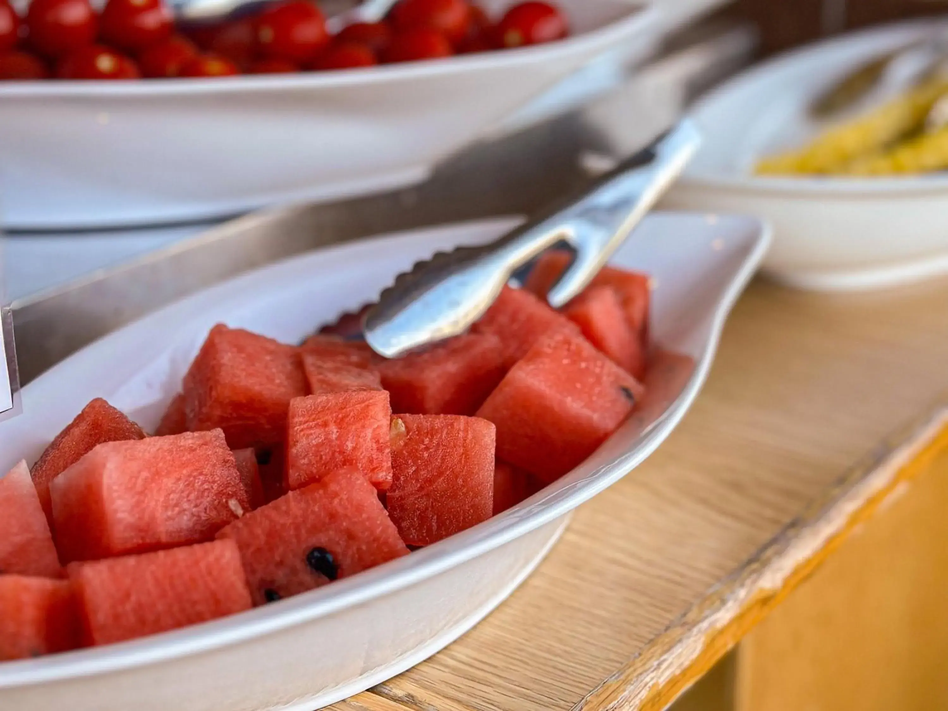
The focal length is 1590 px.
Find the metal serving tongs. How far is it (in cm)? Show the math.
Location: (497, 262)
Opposite edges: (369, 341), (699, 142)
Size in the image = sqrt((699 - 369)^2 + (341 - 142)^2) = 385 px
Actual size ≈ 12.0 cm
Distance from the camera = focal length * actual size / size in the image = 1590 * 12.0 / 385 = 49.6 cm
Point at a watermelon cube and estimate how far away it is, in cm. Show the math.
Location: (147, 496)
Opposite edges: (54, 519), (238, 473)
Size in the image = sqrt((238 - 54)^2 + (519 - 473)^2) = 190 px
Actual size ≈ 4.7 cm
Distance from the camera = focal length * actual size / size in the image = 1590 * 4.7 / 190 = 39.3 cm
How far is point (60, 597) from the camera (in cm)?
36.8
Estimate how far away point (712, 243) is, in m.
0.548
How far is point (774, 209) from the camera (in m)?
0.603
